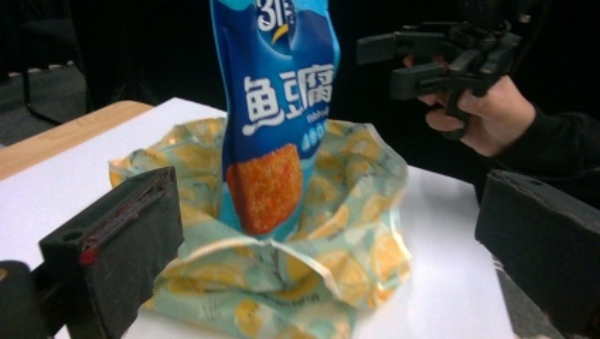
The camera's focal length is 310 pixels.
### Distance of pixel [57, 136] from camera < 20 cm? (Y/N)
N

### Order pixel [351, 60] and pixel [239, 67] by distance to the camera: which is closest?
pixel [239, 67]

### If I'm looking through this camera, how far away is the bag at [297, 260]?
20.8 cm

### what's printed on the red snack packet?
The packet is blue; it has white Chinese characters and a picture of the snack.

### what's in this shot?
A blue snack packet stands in a crumpled, lemon-patterned wrapper on a white tabletop, with black gripper jaws at the sides and a hand holding another black gripper behind.

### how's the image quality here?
It's a bit soft and grainy, with a dark background, but the main items are clear enough to make out.

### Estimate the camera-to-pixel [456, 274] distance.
30.1 cm

